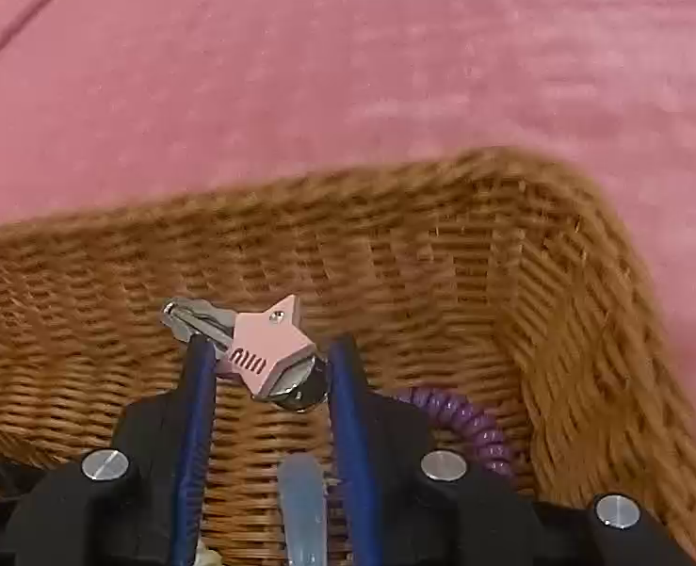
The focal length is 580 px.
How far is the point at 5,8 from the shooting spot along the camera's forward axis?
0.58 metres

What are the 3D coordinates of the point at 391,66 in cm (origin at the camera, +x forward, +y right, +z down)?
(33.1, 2.8, -12.8)

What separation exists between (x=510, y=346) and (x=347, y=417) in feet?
0.36

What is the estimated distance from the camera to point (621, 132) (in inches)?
10.31

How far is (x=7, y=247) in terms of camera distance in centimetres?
20.4

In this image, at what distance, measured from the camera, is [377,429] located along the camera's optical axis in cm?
9.4

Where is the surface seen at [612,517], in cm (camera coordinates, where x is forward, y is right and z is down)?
(7.3, 3.9, 3.5)

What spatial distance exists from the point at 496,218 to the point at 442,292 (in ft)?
0.10

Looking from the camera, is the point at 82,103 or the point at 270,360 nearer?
the point at 270,360

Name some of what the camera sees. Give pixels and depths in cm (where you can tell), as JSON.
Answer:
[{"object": "wicker basket", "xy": [467, 207], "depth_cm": 18.3}, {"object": "purple coil hair tie", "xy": [455, 418]}, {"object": "pink bedspread", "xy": [560, 11], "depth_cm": 34.6}, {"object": "pink star hair clip", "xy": [261, 349], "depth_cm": 13.3}]

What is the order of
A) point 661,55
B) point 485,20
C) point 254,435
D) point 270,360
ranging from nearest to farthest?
point 270,360
point 254,435
point 661,55
point 485,20

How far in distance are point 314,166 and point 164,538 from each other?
0.23m

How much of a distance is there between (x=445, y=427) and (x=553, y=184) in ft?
0.26

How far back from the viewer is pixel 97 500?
7.1cm

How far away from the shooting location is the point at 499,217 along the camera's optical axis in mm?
181

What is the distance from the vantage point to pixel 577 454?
147 mm

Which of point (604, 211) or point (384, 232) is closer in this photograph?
point (604, 211)

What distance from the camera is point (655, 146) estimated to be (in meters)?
0.25
